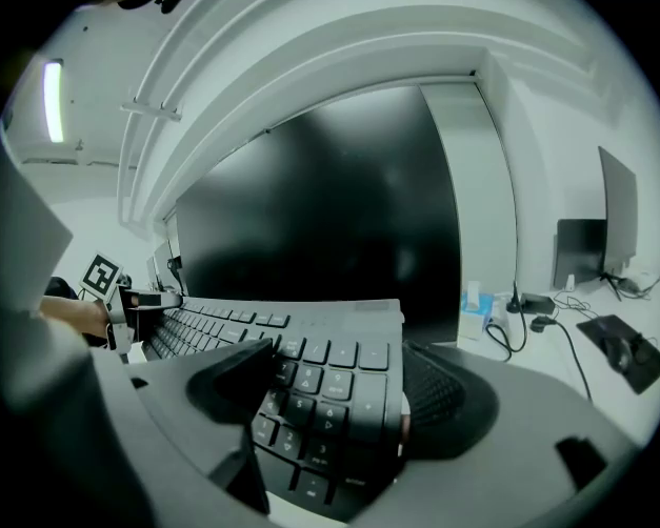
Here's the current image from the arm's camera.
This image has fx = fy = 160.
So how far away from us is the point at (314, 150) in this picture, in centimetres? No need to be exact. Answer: 17
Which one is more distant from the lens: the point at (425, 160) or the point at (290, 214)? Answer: point at (290, 214)
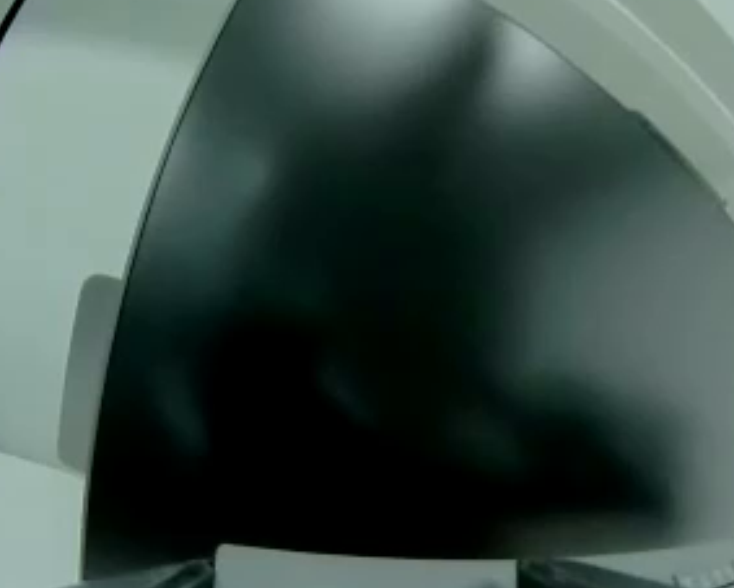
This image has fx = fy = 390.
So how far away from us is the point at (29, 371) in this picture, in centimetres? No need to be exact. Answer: 59
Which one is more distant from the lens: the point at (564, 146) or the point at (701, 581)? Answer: point at (564, 146)
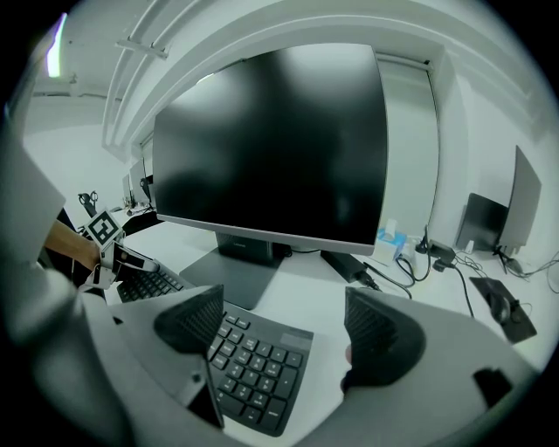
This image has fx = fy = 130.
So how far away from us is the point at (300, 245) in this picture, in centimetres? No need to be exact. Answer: 19
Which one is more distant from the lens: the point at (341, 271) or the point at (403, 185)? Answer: point at (403, 185)
